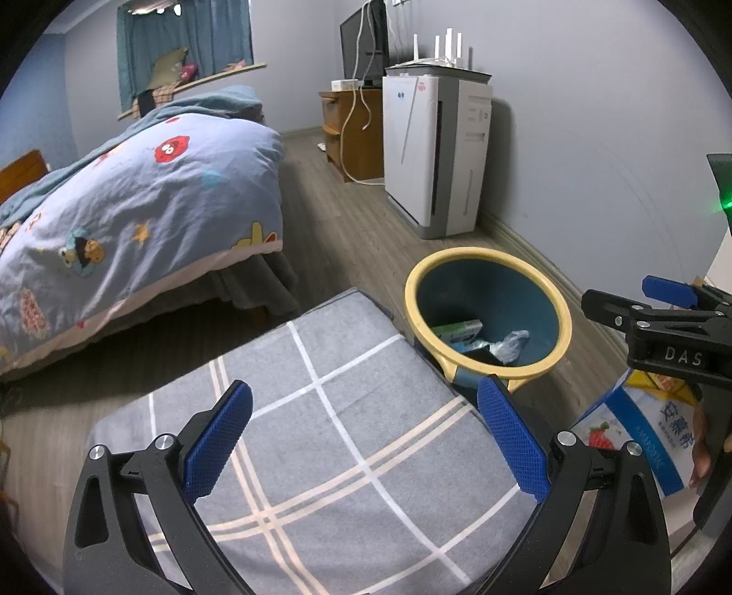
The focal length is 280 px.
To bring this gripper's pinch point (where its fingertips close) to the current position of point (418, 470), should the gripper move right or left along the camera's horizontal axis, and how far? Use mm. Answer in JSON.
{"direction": "right", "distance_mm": 55}

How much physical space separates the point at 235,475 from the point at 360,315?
0.904 feet

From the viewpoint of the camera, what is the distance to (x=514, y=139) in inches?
27.71

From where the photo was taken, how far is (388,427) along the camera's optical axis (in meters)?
0.291

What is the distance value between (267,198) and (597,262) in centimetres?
80.0

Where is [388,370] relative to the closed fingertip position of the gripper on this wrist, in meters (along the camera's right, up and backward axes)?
(0.027, -0.050, -0.211)

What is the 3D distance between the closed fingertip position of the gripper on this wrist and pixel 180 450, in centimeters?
8.8

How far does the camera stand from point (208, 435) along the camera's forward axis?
7.2cm

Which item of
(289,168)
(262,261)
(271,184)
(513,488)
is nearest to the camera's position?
(513,488)

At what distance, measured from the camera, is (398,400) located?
314 millimetres

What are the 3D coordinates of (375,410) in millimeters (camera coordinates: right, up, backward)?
(11, -124, -307)

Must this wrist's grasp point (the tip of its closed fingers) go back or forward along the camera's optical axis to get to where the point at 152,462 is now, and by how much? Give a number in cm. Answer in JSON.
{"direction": "back", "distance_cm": 7.8}

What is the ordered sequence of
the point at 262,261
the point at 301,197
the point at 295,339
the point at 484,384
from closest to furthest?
the point at 484,384 < the point at 295,339 < the point at 262,261 < the point at 301,197

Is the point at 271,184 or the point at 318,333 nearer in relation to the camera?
the point at 318,333

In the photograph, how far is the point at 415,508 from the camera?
0.223 m

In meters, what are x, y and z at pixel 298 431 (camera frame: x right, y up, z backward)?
(-0.078, -0.147, -0.292)

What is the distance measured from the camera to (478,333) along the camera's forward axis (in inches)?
22.35

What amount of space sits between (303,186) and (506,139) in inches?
40.79

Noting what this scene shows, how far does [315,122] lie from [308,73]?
0.583 metres

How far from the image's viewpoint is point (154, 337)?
67.6 cm

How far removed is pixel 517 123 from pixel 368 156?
2.667ft

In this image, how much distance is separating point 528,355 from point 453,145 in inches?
25.52

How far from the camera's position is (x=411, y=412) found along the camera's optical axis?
0.988 feet

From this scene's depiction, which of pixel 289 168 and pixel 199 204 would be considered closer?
pixel 199 204

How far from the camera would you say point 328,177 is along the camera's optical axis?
1467 millimetres

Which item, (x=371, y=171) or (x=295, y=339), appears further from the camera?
(x=371, y=171)

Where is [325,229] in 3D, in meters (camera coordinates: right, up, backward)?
(-0.157, 0.279, -1.042)
